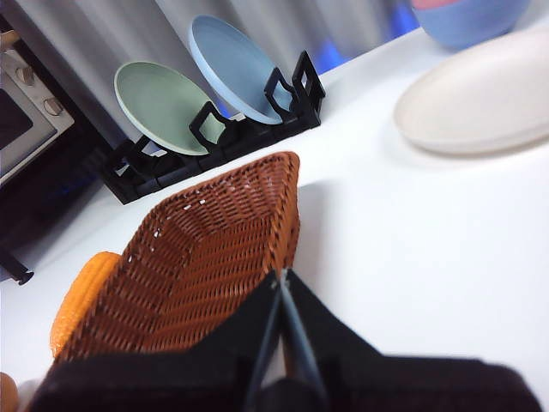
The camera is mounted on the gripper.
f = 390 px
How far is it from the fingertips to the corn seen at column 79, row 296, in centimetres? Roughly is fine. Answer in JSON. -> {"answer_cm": 36}
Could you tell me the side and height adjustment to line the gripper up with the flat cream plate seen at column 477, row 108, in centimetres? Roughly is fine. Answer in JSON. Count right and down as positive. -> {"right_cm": 20, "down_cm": -2}
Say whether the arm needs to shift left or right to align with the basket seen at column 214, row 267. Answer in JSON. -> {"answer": "left"}
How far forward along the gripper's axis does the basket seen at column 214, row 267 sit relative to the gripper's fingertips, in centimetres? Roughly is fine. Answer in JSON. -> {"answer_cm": 23}
